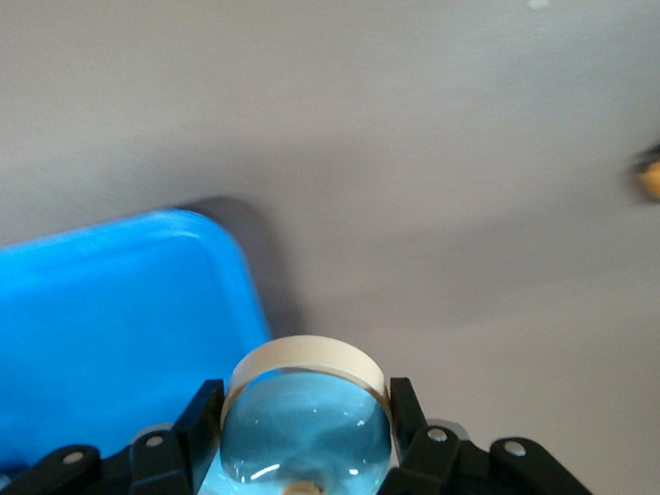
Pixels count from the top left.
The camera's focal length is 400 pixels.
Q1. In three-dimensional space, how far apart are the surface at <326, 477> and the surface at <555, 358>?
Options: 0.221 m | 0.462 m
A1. 0.221 m

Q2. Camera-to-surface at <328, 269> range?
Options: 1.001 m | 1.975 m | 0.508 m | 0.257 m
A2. 0.257 m

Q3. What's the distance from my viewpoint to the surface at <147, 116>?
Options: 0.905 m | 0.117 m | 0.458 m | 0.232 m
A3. 0.232 m

